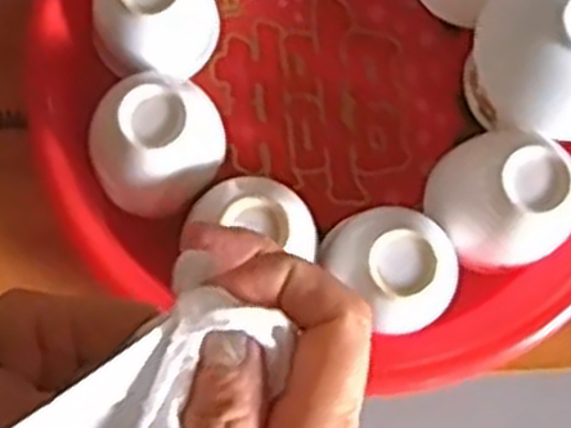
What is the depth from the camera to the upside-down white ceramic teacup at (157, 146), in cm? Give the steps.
Edges: (153, 73), (153, 219)
Physical size across the view ≈ 5.9 cm
Size in the image = 219 − 73 = 146 px
Focal length ≈ 990 px
Depth = focal length × physical size / size in the image = 990 × 5.9 / 146 = 40.0 cm
